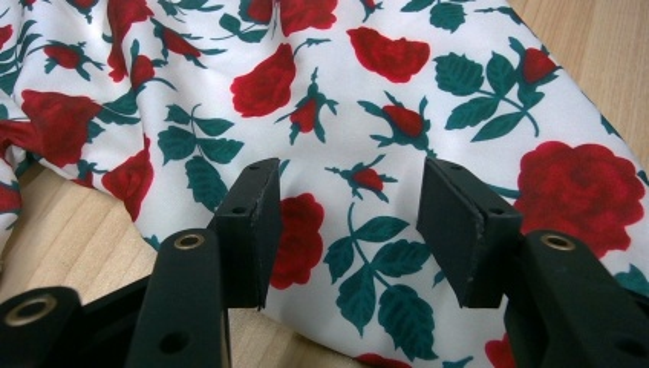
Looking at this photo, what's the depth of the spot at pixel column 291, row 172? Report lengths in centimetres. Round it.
I'd say 12 centimeters.

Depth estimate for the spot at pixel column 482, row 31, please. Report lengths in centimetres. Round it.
Around 13 centimeters.

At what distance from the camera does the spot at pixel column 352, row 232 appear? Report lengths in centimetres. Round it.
I'd estimate 11 centimeters.

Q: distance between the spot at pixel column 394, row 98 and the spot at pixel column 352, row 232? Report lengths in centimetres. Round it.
About 5 centimeters apart.

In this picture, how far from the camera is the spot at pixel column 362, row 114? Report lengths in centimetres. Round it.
12 centimeters from the camera.

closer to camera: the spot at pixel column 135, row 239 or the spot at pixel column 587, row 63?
The spot at pixel column 135, row 239 is closer.

